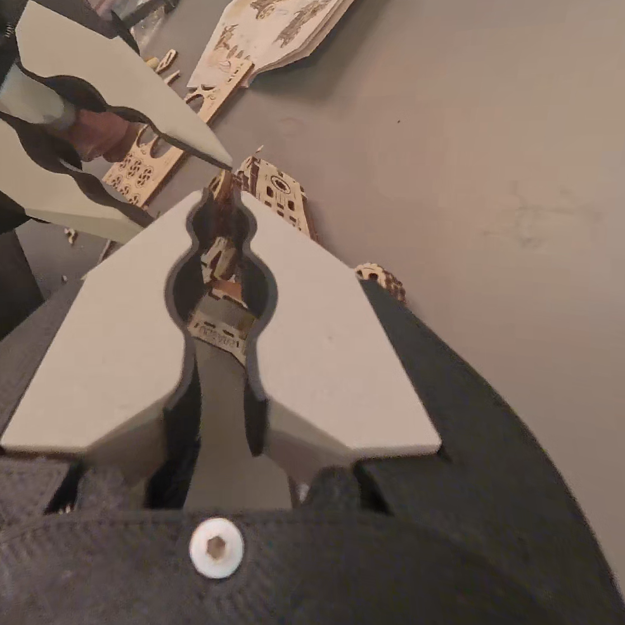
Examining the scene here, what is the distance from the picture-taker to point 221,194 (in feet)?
0.478

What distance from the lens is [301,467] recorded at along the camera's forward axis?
7.8 centimetres

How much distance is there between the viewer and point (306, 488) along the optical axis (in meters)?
0.084

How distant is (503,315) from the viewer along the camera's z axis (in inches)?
7.28

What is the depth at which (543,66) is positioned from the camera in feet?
0.712

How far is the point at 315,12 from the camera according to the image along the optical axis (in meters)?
0.285

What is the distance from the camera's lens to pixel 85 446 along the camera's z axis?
6.2 centimetres

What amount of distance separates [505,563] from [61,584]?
4.9 cm

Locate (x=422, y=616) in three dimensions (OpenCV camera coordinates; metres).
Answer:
(0.010, 0.029, 0.053)

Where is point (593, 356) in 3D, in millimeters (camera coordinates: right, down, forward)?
(85, 11, 168)

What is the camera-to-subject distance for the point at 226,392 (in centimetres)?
22.9

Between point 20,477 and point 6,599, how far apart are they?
16mm

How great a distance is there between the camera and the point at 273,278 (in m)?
0.096

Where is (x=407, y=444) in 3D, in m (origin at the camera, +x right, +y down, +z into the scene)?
(0.012, 0.018, 0.072)
